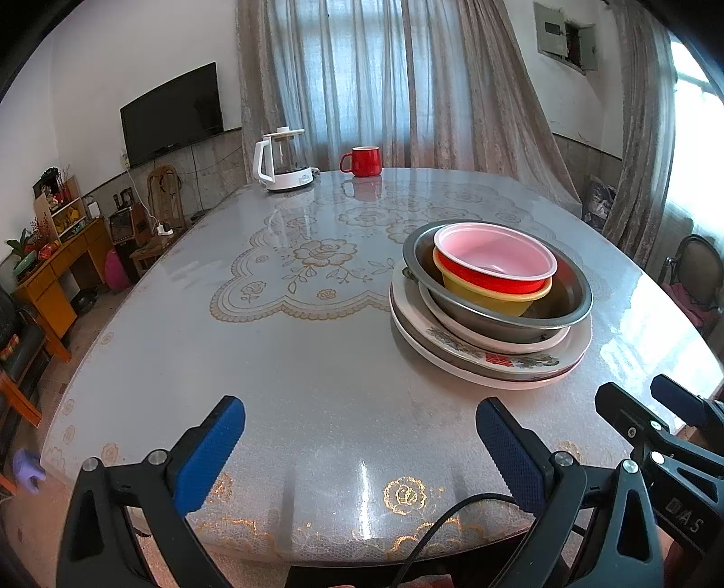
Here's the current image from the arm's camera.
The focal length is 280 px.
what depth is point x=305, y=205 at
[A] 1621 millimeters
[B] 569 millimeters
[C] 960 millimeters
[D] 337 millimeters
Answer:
B
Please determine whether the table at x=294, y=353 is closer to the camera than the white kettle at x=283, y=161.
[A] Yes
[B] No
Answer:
A
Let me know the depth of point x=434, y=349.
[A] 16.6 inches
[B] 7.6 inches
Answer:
B
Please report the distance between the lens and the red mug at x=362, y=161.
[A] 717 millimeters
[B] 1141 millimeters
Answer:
A
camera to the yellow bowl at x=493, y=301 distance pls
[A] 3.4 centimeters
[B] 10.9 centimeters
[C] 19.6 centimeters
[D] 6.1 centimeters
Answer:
C
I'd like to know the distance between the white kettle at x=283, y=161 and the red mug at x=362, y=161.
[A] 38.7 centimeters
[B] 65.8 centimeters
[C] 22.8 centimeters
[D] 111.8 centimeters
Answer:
C
